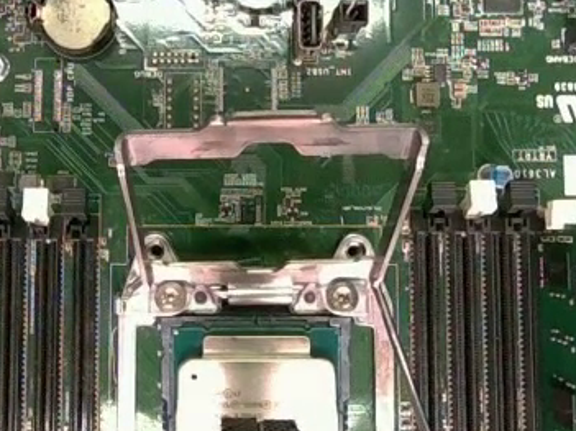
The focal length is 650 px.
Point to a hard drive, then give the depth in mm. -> I don't see the hard drive anywhere in the frame.
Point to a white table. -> I don't see any white table in this image.
Where in the image do you see any thin silvery cpu cover, and how far from the camera (in mm)? -> 269,140, 124 mm
Say the depth of the flat square silvery-grey cpu. -> About 175 mm.
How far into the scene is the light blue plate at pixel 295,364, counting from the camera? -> I can't see the light blue plate here.
Find the green circuit board and give the pixel. -> 181,84
